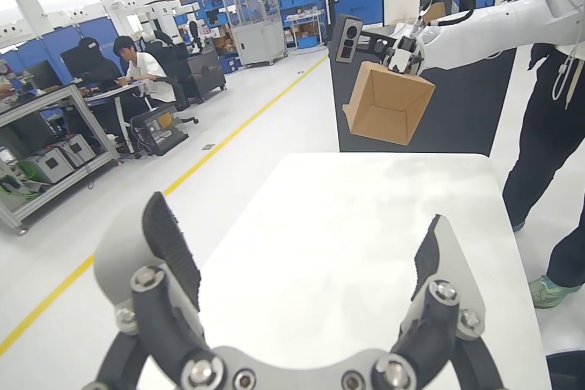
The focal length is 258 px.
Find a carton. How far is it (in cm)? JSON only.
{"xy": [387, 101], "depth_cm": 32.0}
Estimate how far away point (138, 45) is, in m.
3.35
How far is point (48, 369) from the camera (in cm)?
113.2
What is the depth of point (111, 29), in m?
4.26
